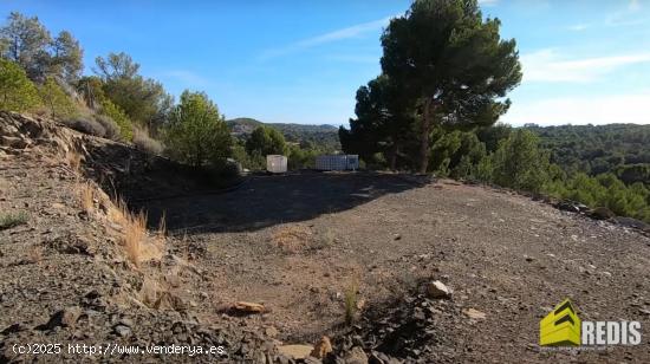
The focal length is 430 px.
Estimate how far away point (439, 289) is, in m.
4.586
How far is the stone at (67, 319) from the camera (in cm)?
279.1
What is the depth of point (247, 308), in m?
4.824
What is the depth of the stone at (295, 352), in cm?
373.0
